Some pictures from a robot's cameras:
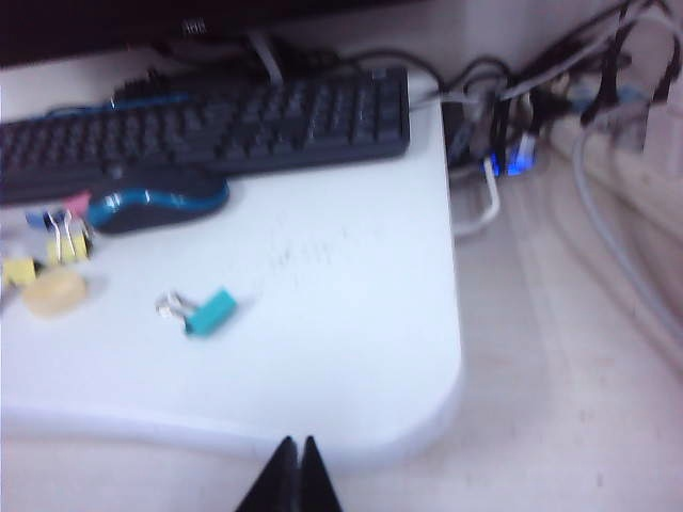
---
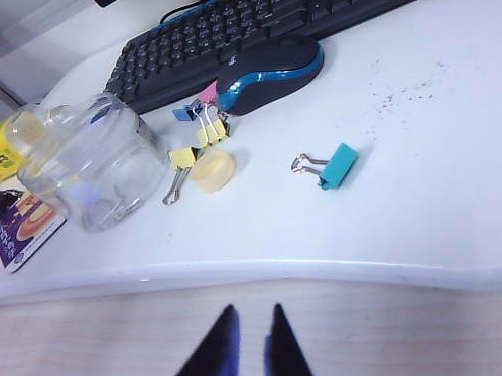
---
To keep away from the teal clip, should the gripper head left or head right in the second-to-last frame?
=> right
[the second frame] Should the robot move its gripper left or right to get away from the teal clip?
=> left
